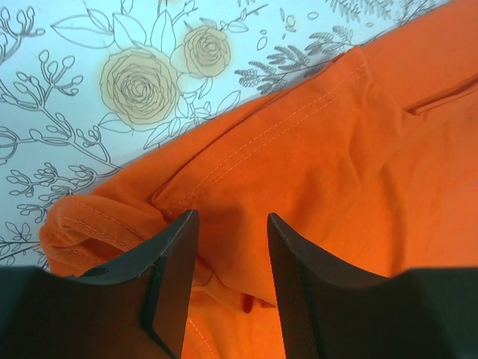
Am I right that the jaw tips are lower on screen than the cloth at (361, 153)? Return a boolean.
True.
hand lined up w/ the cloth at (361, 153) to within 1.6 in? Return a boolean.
False
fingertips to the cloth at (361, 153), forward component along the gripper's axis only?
60 mm.
